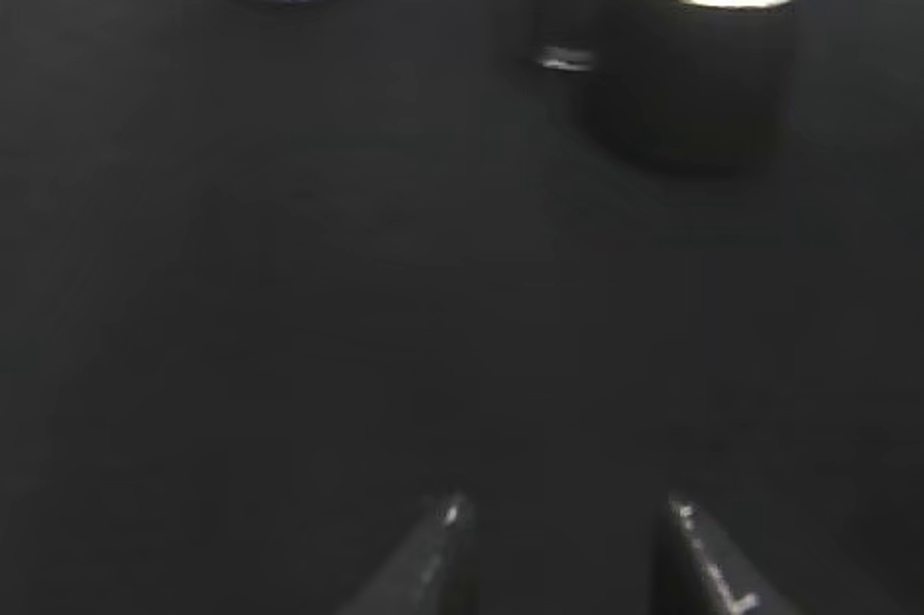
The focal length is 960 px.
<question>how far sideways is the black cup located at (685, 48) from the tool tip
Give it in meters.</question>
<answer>right by 0.051 m</answer>
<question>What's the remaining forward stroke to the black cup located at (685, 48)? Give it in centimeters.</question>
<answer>about 28.7 cm</answer>
